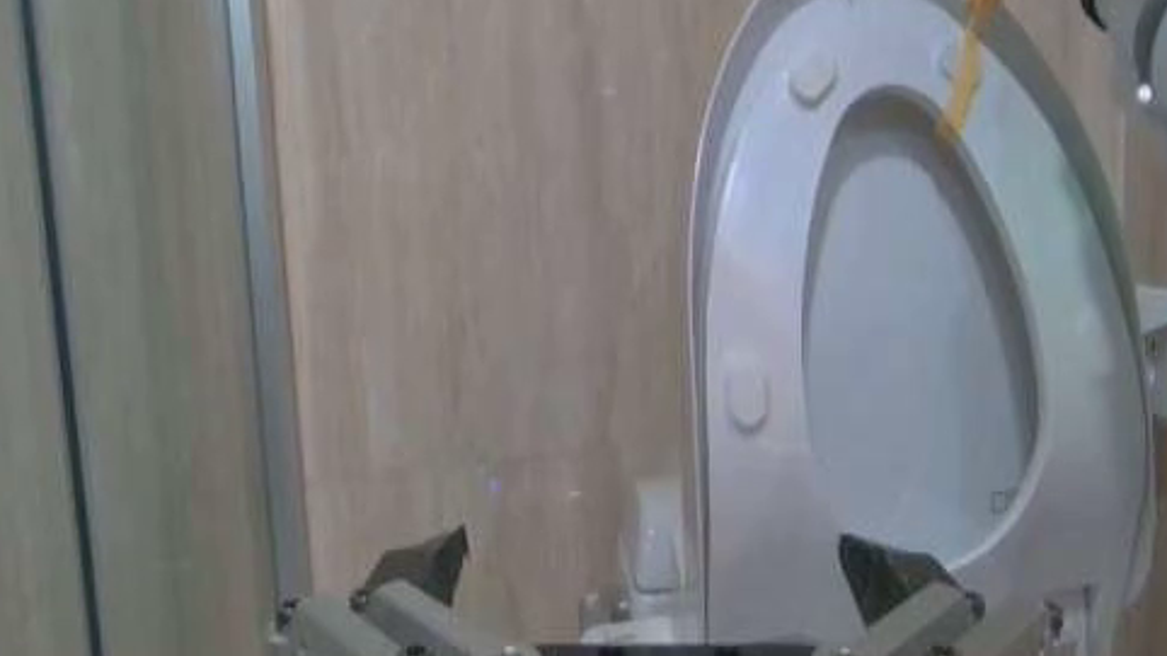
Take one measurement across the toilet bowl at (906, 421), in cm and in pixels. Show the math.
Real size ≈ 38.4 cm
Endpoints: (695, 450), (1147, 390)
Size in the image = √((1147 − 695)² + (450 − 390)²) = 456 px
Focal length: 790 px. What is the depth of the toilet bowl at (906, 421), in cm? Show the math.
Depth = focal length × real size / size in the image = 790 × 38.4 / 456 = 66.5 cm
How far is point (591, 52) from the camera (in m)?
0.934
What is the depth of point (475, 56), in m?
0.917
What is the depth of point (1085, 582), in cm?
67.6
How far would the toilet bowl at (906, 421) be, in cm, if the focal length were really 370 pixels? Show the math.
Depth = focal length × real size / size in the image = 370 × 38.4 / 456 = 31.2 cm
